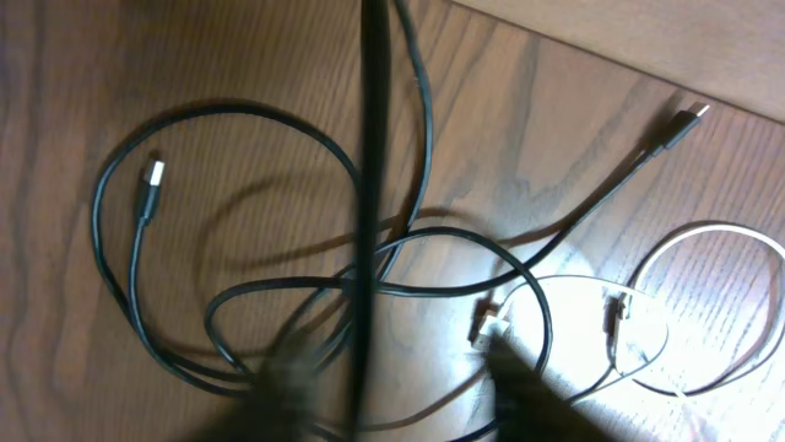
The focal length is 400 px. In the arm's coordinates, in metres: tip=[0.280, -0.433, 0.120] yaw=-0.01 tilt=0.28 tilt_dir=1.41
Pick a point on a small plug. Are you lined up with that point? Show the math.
Small plug: pixel (149, 188)
Spot straight below the gripper: (380, 248)
Gap right in the image ≈ -0.121 m
Gap up in the image ≈ 0.033 m
Image right, in the arm's axes = (cos(yaw), sin(yaw)) = (cos(-0.01), sin(-0.01)) = (1.000, -0.010)
Image up, in the arm's axes = (-sin(yaw), cos(yaw)) = (0.010, 1.000)
Move = gap right · image right + gap up · image up = -0.121 · (1.000, -0.010) + 0.033 · (0.010, 1.000) = (-0.121, 0.034) m
Target = tip + move = (0.280, -0.433) + (-0.121, 0.034) = (0.159, -0.399) m
Distance to move = √((-0.121)² + 0.034²) = 0.126 m
Lined up (within 0.02 m)? 0.126 ≥ 0.02, so no
